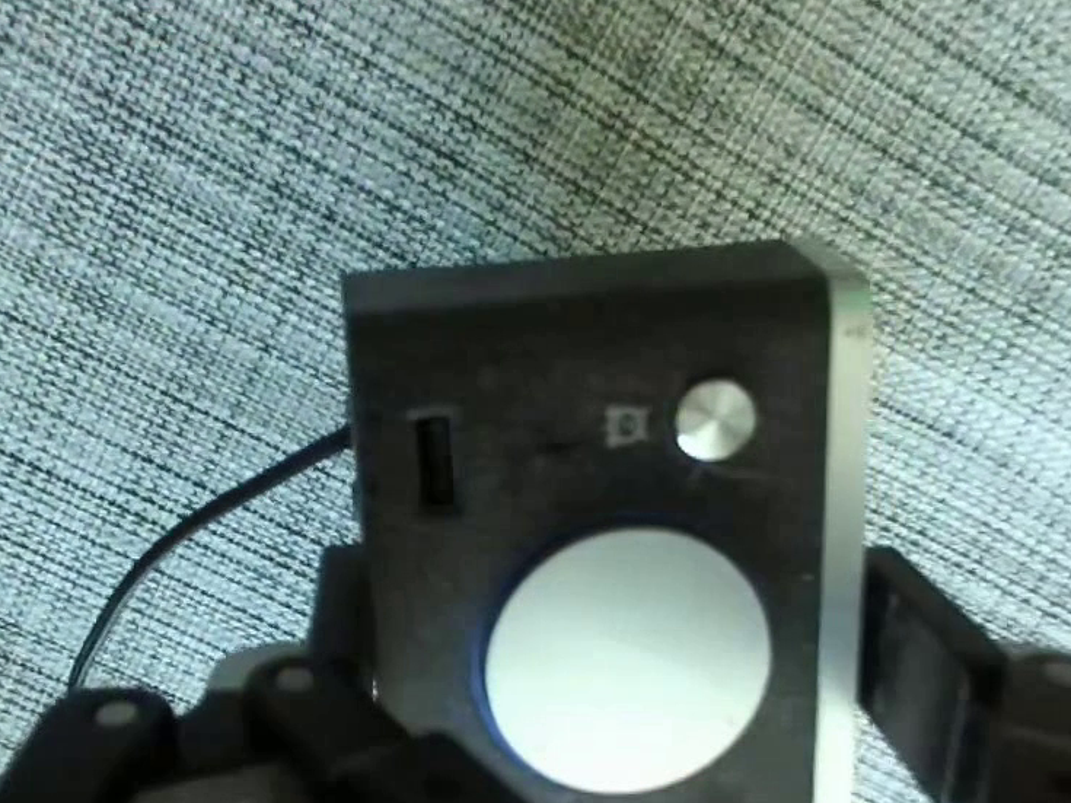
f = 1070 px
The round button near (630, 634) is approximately 3.8 centimetres in width.
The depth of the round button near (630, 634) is 14.1 centimetres.
